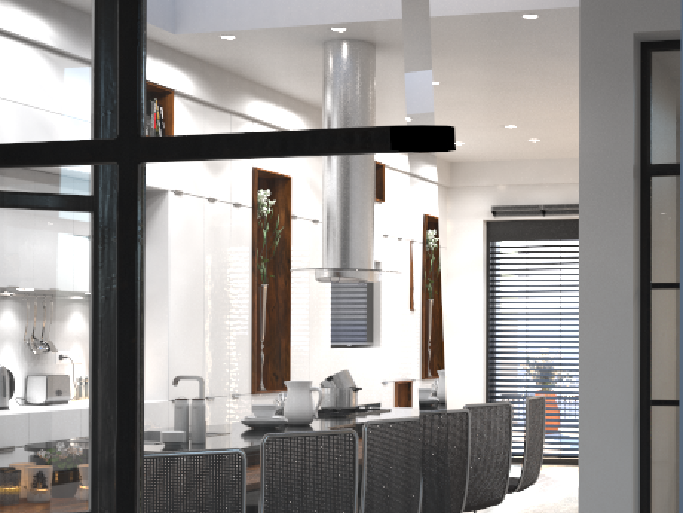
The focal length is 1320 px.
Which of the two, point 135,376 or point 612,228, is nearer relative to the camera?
point 135,376

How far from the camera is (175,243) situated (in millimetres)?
1627

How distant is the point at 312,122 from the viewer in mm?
1564

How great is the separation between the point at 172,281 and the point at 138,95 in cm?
23

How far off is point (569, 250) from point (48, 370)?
1303 centimetres

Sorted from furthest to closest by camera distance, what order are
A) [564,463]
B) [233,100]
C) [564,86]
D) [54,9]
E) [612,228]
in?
[564,463] > [564,86] > [612,228] > [54,9] > [233,100]

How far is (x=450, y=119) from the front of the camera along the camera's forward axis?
11.9m

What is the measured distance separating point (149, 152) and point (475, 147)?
12080 mm

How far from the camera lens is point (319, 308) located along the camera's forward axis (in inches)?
60.9

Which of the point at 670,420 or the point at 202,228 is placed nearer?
the point at 202,228

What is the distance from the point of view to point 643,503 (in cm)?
565

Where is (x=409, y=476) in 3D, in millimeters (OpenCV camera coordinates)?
(77, 250, 1492)

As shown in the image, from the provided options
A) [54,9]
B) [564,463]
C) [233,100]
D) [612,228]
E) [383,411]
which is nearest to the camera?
[383,411]

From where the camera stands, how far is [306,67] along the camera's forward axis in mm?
1572

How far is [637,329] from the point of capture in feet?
18.5

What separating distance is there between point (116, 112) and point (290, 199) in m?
0.26

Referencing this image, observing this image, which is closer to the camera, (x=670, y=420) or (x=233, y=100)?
(x=233, y=100)

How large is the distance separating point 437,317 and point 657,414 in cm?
440

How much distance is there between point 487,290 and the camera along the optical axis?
48.0 ft

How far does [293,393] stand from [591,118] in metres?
4.34

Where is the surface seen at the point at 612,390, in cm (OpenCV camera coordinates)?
(116, 57, 555)

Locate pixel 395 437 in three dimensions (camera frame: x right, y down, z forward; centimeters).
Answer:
(6, 21, 150)

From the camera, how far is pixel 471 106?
440 inches
